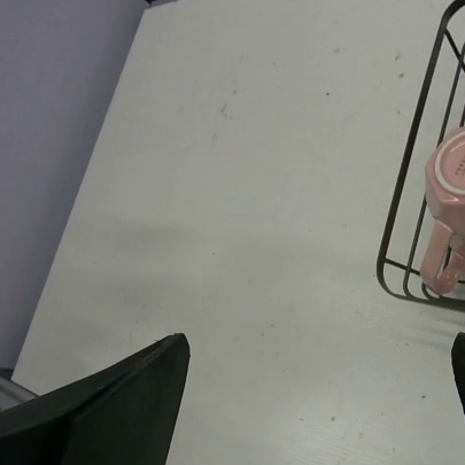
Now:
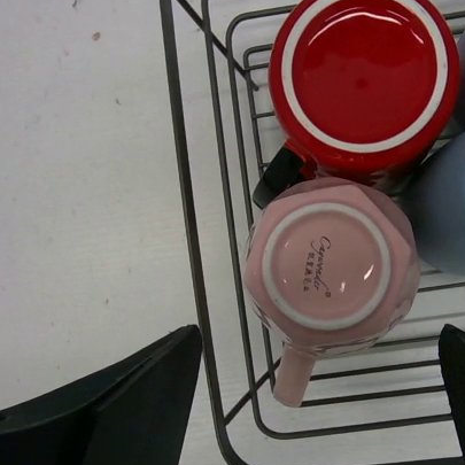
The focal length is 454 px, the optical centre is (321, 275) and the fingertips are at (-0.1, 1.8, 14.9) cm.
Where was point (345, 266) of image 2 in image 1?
out of view
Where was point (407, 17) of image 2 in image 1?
out of view
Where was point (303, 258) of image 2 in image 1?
[460, 158]
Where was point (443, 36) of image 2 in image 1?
out of view
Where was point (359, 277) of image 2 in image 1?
out of view
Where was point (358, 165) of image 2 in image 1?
out of view
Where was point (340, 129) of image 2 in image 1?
out of view
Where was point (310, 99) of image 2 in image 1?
out of view
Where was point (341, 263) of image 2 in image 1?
out of view
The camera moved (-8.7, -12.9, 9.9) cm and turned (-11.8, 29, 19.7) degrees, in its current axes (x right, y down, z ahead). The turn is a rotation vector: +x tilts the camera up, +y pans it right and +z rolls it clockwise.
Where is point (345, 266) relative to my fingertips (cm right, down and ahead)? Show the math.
Match in image 1: out of view, so can't triangulate
Depth by eye ≈ 16.6 cm
Right of the camera = (x − centre x) × depth ÷ focal length = (345 − 321) × 16.6 ÷ 454 = 0.9 cm
Down from the camera = (y − centre y) × depth ÷ focal length = (266 − 275) × 16.6 ÷ 454 = -0.3 cm
Offset = (right, down, depth) − fingertips = (0.9, -0.3, 16.6) − (-0.1, 1.8, 14.9) = (1.0, -2.1, 1.7) cm
Would the fingertips close on that exact spot? no
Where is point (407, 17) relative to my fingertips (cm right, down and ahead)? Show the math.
Match in image 1: out of view, so can't triangulate
Depth by eye ≈ 18.5 cm
Right of the camera ≈ 3.5 cm
Down from the camera ≈ -10.7 cm
Offset = (right, down, depth) − fingertips = (3.5, -10.7, 18.5) − (-0.1, 1.8, 14.9) = (3.6, -12.5, 3.6) cm
Would the fingertips close on that exact spot? no
